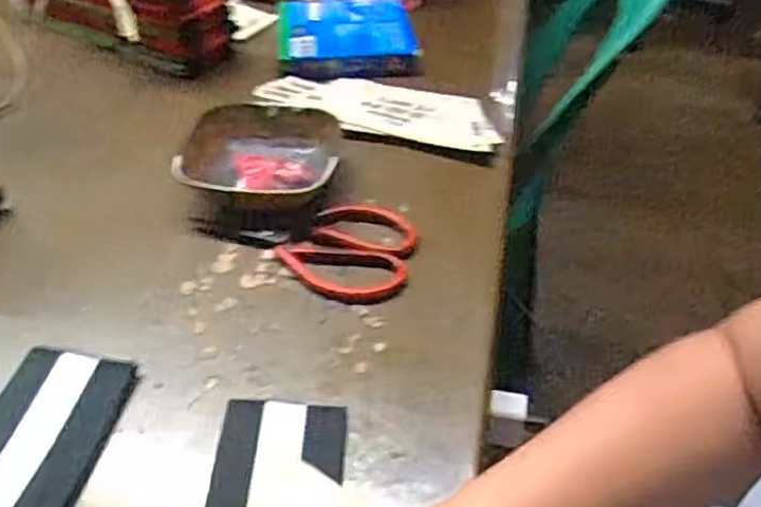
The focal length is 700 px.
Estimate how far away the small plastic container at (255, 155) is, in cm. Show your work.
Edge pixels: (183, 142), (339, 159)
True span ≈ 13.5 cm
Span in the image = √((339 − 183)² + (159 − 142)²) = 157 px
Distance from the camera = focal length × true span / span in the image = 700 × 13.5 / 157 = 60.2 cm
